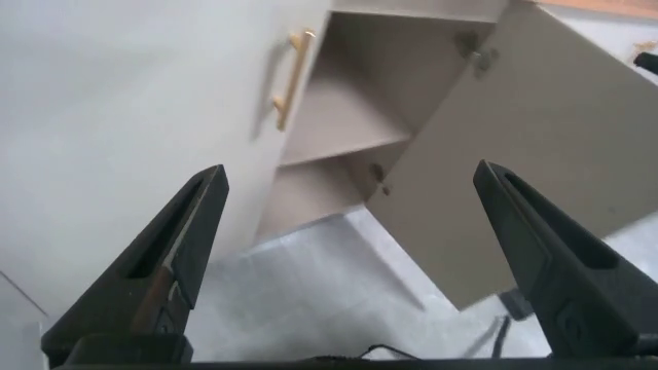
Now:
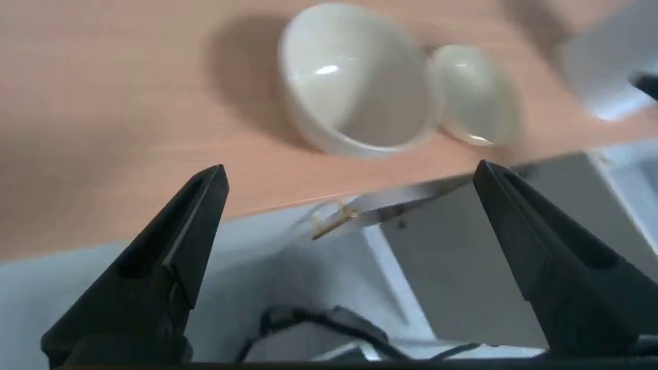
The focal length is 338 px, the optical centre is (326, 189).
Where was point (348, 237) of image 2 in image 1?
[336, 229]
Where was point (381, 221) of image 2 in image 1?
[365, 200]
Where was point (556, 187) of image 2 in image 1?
[520, 54]
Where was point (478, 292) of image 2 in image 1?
[485, 222]
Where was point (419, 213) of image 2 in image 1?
[401, 163]
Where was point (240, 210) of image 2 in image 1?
out of view
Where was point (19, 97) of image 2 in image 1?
out of view
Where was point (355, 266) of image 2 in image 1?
[351, 256]
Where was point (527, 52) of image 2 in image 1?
out of view
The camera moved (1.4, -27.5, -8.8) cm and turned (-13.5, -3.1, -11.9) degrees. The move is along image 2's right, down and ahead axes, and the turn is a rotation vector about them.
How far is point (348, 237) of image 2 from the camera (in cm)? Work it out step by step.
Same point in image 1: (336, 229)
Lens distortion: small
Without the rotation = (336, 229) rotated by (13.5, 3.1, 11.9) degrees = (354, 153)
Shift in y = 153 - 237 = -84 px
Pixels from centre = 153 - 189 = -36 px
Depth = (focal length × move down - pixels from centre × move ahead) / shift = (338 × (-27.5) - (-36) × (-8.8)) / (-84) = (-9295 - 316.8) / (-84) = -9611.8 / (-84) = 114.4 cm
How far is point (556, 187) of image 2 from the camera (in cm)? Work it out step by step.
Same point in image 1: (520, 54)
Lens distortion: small
Without the rotation = (520, 54) rotated by (13.5, 3.1, 11.9) degrees = (608, -2)
Shift in y = -2 - 187 = -189 px
Pixels from centre = -2 - 189 = -191 px
Depth = (focal length × move down - pixels from centre × move ahead) / shift = (338 × (-27.5) - (-191) × (-8.8)) / (-189) = (-9295 - 1680.8) / (-189) = -10975.8 / (-189) = 58.1 cm
